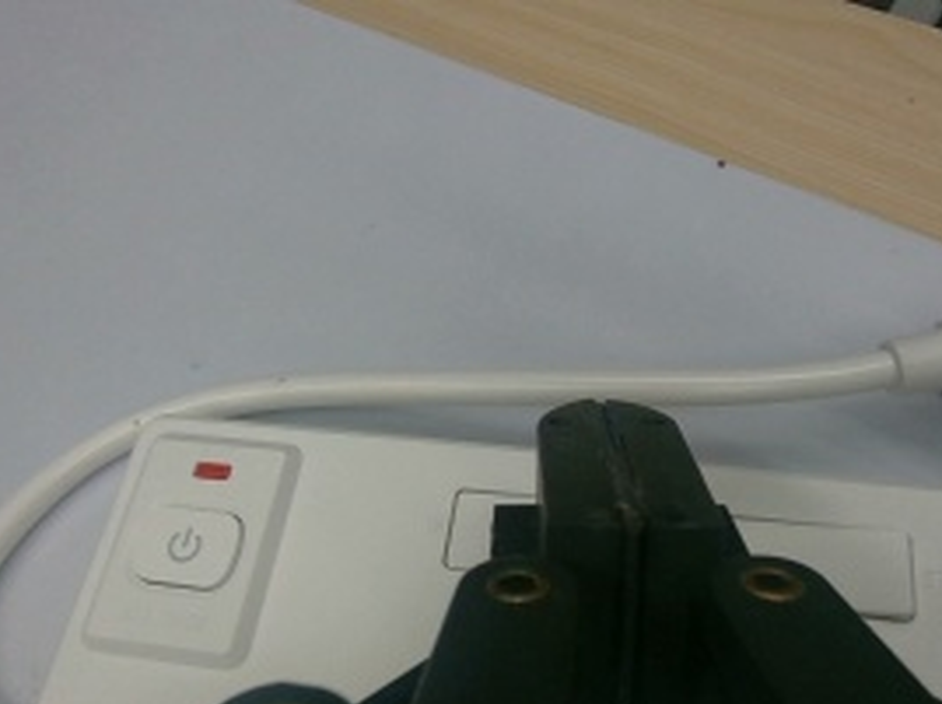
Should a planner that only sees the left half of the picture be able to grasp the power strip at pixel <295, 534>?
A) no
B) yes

B

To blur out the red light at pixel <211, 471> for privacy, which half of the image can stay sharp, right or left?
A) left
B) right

B

